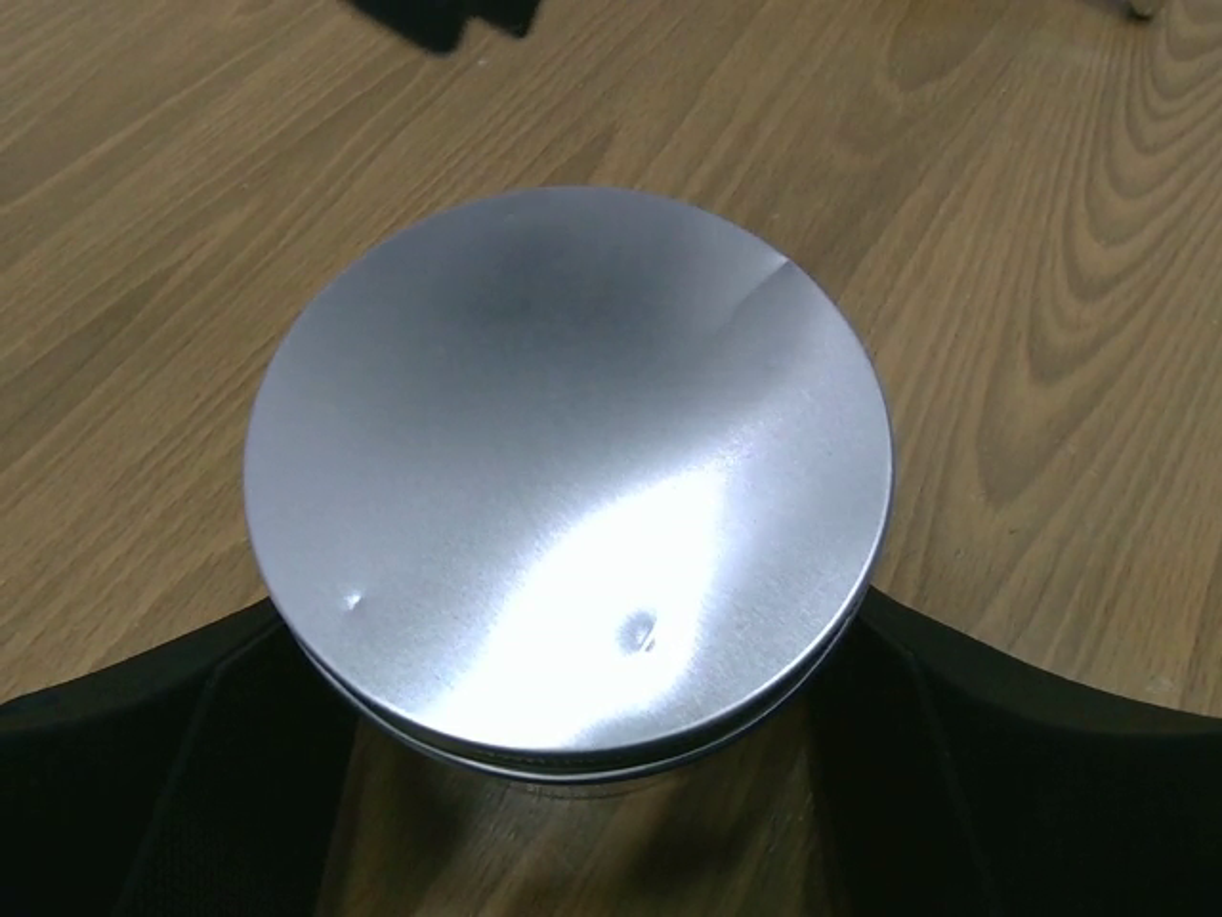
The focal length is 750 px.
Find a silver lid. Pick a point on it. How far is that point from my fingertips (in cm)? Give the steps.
Where the fingertips would meet: pixel (583, 562), depth ≈ 14.9 cm
Silver lid: pixel (569, 440), depth ≈ 9.2 cm
Ahead = object depth - fingertip depth = 9.2 - 14.9 = -5.7 cm
Right of the fingertips ≈ 0.1 cm
Down from the fingertips ≈ -2.2 cm
Distance = √(ahead² + right² + down²) = √((-5.7)² + 0.1² + (-2.2)²) = 6.1 cm
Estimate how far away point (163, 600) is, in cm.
15.5
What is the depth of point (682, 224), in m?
0.109
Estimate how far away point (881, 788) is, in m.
0.100
